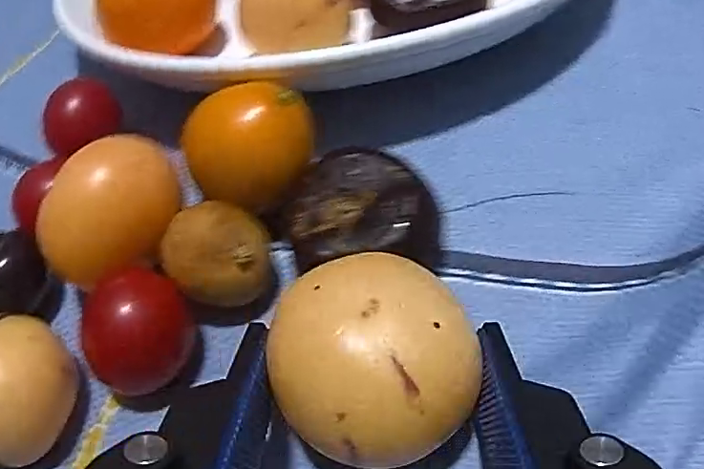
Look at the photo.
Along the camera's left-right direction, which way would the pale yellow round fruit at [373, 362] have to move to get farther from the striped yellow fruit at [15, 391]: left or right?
right

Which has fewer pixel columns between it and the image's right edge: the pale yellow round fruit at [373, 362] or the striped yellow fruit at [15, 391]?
the pale yellow round fruit

